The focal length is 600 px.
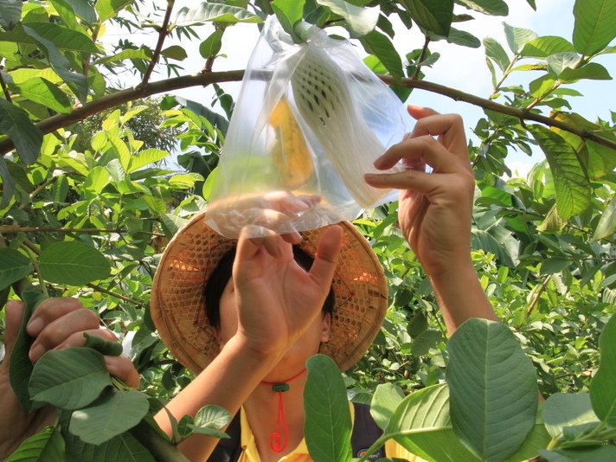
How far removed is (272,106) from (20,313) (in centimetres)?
41

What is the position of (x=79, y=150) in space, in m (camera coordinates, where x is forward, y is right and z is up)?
(2.95, -1.13, 0.40)

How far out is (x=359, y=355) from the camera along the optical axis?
146 cm

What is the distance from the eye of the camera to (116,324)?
1.90m

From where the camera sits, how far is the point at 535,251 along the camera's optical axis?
1783 mm

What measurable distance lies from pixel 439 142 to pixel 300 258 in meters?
0.58

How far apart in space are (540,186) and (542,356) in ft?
2.44

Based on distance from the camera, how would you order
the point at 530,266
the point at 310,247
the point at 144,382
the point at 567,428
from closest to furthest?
the point at 567,428 < the point at 310,247 < the point at 144,382 < the point at 530,266

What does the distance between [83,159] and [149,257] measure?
1.00ft

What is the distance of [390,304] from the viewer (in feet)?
6.98

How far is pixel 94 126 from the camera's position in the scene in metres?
5.66

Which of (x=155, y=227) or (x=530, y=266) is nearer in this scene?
(x=155, y=227)

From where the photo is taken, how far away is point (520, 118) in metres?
0.87

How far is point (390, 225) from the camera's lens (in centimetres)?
170

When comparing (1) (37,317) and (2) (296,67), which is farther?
(2) (296,67)

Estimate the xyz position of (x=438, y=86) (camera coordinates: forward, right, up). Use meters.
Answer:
(0.84, 0.18, 0.20)

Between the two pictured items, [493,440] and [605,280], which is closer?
[493,440]

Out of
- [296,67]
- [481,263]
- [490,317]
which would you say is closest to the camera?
[296,67]

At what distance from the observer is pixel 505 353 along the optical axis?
0.36 metres

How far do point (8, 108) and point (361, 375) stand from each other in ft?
5.05

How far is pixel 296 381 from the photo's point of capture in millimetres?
1353

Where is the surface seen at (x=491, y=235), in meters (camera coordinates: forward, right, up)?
(3.03, 0.93, -0.02)

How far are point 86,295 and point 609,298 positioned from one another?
205 centimetres
